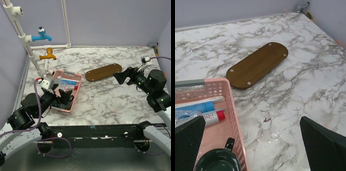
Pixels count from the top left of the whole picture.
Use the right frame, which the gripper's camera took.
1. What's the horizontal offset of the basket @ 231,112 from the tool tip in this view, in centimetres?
6.7 cm to the left
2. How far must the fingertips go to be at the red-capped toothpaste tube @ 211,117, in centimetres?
30.5 cm
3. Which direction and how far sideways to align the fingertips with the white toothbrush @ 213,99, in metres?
0.131 m to the left
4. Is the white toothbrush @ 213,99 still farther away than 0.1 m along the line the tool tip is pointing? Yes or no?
yes
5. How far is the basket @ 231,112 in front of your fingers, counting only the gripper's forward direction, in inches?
6.6 in
